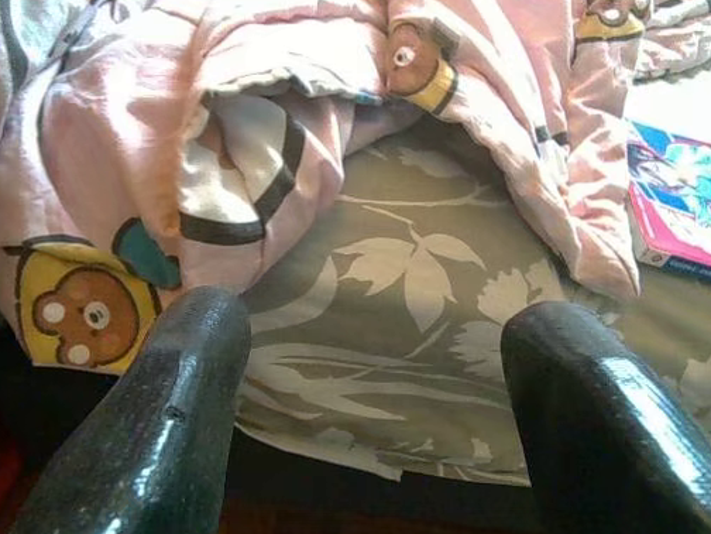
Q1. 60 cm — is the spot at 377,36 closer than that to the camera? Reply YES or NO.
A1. YES

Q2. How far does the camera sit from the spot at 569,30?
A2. Roughly 42.7 cm

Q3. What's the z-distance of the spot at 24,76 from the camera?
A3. Roughly 27.9 cm

